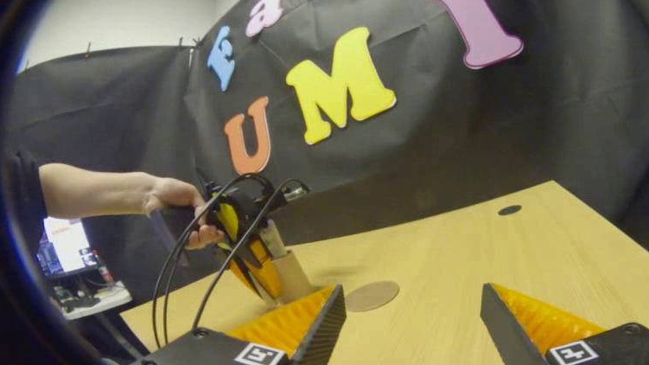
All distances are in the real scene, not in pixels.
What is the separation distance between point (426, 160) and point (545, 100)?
1.156 ft

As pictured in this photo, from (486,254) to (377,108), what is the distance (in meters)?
0.55

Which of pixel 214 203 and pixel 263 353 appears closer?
pixel 263 353

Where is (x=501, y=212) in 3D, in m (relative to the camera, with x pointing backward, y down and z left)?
(-0.482, 0.077, -0.358)

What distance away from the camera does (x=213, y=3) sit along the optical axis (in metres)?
2.17

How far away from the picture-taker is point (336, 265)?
60.1 cm

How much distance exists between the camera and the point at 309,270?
25.28 inches

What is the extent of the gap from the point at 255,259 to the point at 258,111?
0.87m

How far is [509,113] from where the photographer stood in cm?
51.5

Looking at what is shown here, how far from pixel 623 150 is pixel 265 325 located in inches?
28.05

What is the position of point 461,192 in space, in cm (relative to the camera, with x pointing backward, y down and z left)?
(-64.8, 3.3, -34.7)

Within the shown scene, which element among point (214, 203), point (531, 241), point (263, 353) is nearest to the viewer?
point (263, 353)

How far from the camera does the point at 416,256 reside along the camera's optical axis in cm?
46.7

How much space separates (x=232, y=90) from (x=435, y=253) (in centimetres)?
123.1

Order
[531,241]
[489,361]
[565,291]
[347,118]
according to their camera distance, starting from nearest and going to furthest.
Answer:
[489,361] < [565,291] < [531,241] < [347,118]

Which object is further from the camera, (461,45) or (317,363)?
(461,45)

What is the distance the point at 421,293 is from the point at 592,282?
21.4 cm

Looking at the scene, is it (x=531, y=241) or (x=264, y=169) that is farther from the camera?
(x=264, y=169)

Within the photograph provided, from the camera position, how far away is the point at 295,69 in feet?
3.13

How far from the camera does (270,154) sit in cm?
108.1

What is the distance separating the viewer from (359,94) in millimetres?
776

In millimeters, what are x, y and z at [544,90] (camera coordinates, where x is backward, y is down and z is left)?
(-444, -239, -478)

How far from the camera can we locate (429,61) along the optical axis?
0.60 meters
